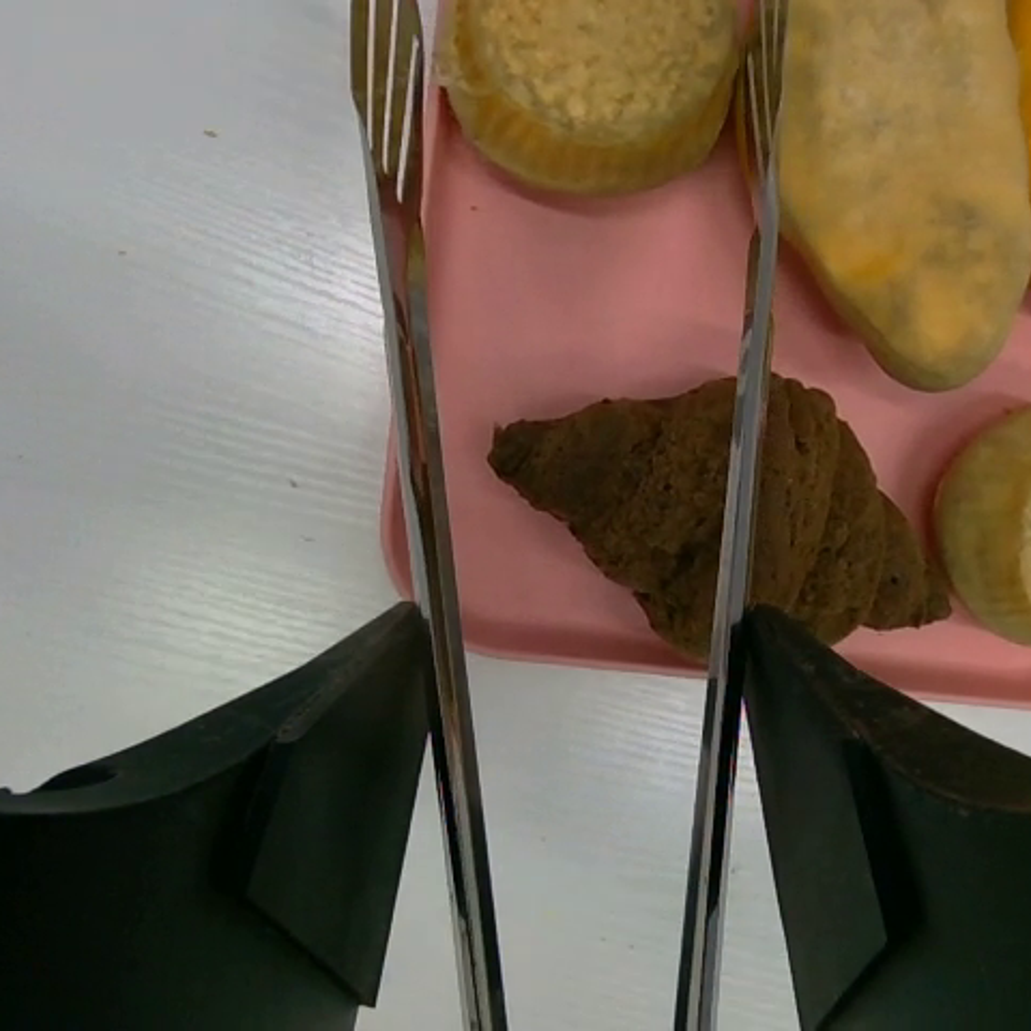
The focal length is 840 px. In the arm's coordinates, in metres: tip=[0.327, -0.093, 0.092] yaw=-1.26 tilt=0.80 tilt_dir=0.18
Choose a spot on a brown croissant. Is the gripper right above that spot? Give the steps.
Brown croissant: pixel (628, 473)
Spot straight below the gripper: (561, 559)
Offset right in the image ≈ 0.014 m
Offset up in the image ≈ 0.024 m
Image right, in the arm's axes = (cos(yaw), sin(yaw)) = (cos(-1.26), sin(-1.26)) = (0.306, -0.952)
Image up, in the arm's axes = (-sin(yaw), cos(yaw)) = (0.952, 0.306)
Move = offset right · image right + offset up · image up = 0.014 · (0.306, -0.952) + 0.024 · (0.952, 0.306) = (0.027, -0.006) m
Target = tip + move = (0.327, -0.093) + (0.027, -0.006) = (0.354, -0.099) m
Length of the move = √(0.027² + (-0.006)²) = 0.028 m
Lined up (within 0.02 m)? 0.028 ≥ 0.02, so no
